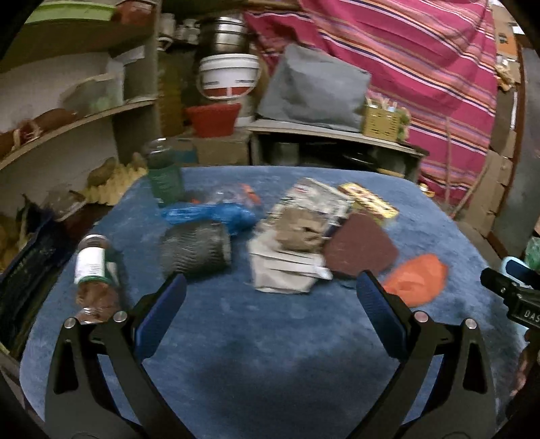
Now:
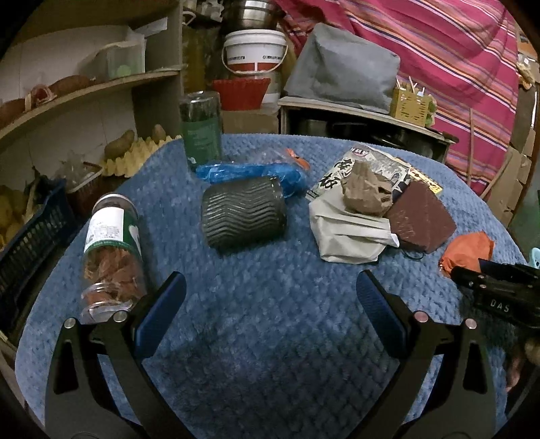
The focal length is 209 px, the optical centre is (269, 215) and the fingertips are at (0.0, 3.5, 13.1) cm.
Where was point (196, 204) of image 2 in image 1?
[161, 240]
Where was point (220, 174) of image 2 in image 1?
[177, 217]
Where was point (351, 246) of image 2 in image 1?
[281, 279]
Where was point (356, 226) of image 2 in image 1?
[286, 262]
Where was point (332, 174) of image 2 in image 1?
[275, 211]
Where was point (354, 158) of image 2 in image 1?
[296, 195]
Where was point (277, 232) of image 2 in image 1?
[222, 266]
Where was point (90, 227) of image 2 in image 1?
[78, 262]
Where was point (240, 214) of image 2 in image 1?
[187, 255]
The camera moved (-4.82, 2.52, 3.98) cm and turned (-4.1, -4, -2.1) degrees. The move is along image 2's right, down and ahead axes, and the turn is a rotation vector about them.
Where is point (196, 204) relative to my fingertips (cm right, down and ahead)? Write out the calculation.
Same point in image 1: (161, 240)
Lens distortion: too large to triangulate
Depth by eye ≈ 24.7 cm
Right of the camera ≈ -9.0 cm
Down from the camera ≈ -1.3 cm
From the fingertips = (right, down, depth) - fingertips = (-9.0, -1.3, 24.7) - (0.0, 3.5, 13.1) = (-9.0, -4.8, 11.6) cm
Would the fingertips close on that exact spot? no
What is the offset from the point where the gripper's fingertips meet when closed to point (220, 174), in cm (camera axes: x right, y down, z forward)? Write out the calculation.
Same point in image 1: (177, 217)
Lens distortion: too large to triangulate
Depth by eye ≈ 22.1 cm
Right of the camera ≈ -5.4 cm
Down from the camera ≈ -4.4 cm
From the fingertips = (right, down, depth) - fingertips = (-5.4, -4.4, 22.1) - (0.0, 3.5, 13.1) = (-5.4, -7.9, 9.0) cm
Would the fingertips close on that exact spot? no
